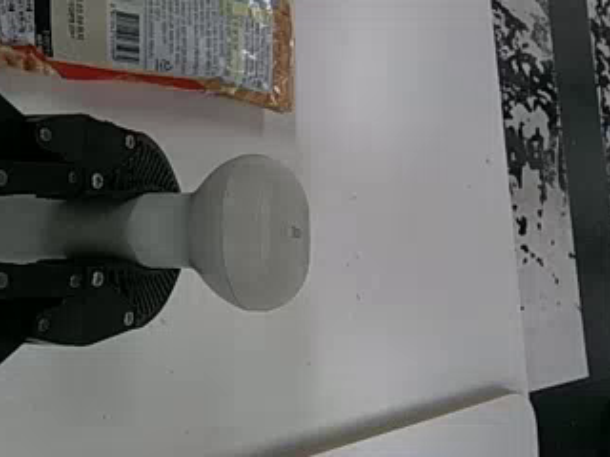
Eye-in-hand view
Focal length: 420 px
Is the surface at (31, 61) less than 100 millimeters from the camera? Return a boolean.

False

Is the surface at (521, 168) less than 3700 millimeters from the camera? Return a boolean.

True

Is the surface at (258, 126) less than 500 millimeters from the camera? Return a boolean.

True

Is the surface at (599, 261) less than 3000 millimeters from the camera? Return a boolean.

True

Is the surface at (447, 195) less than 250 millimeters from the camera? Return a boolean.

False

